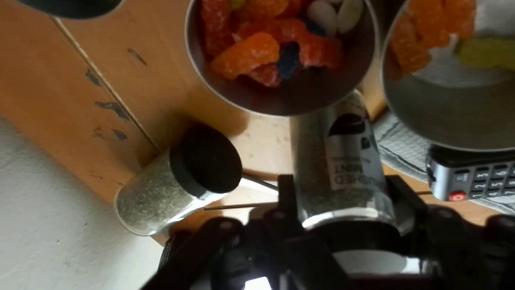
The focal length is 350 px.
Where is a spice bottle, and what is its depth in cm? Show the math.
Position in the image: (191, 176)
Endpoints: (155, 158), (198, 208)
Apparent span = sqrt((198 - 155)**2 + (208 - 158)**2) = 66 px
Real span ~ 4.0 cm
Distance = focal length * real span / apparent span = 350 * 4.0 / 66 = 21.2 cm
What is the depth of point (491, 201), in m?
0.260
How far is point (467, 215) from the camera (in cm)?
28.4
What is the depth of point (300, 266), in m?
0.091
